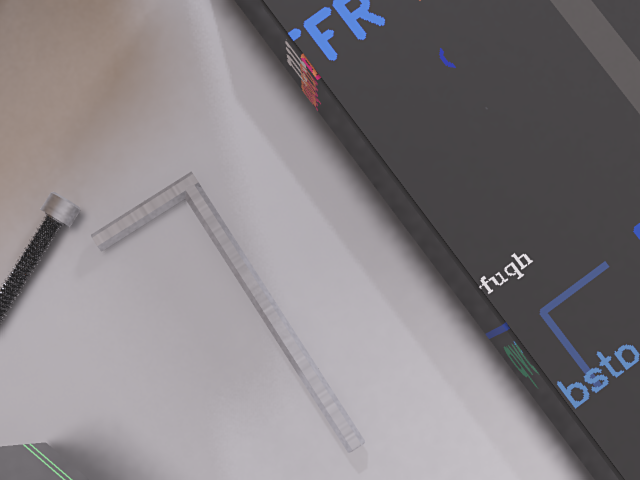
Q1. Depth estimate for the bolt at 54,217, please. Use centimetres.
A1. 34.8

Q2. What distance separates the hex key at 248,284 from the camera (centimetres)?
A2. 35.0

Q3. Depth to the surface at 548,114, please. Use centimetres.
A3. 32.4

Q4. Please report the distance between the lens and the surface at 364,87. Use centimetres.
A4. 32.6

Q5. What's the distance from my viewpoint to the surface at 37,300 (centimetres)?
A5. 35.4

